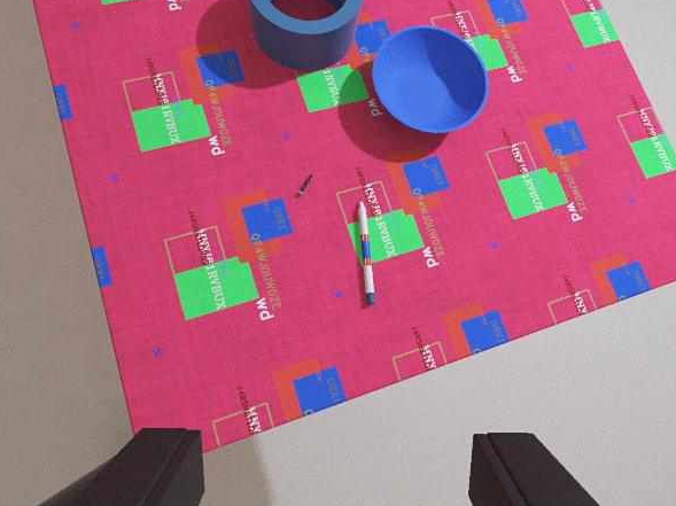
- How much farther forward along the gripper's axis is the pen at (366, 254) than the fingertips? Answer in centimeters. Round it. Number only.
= 28
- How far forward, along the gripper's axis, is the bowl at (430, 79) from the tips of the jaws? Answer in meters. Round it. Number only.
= 0.36
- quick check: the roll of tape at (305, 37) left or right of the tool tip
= left
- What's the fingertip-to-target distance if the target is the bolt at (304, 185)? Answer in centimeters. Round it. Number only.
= 30
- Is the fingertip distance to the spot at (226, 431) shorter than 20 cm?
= no
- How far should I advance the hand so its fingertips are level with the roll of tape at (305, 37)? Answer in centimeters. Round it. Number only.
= 31
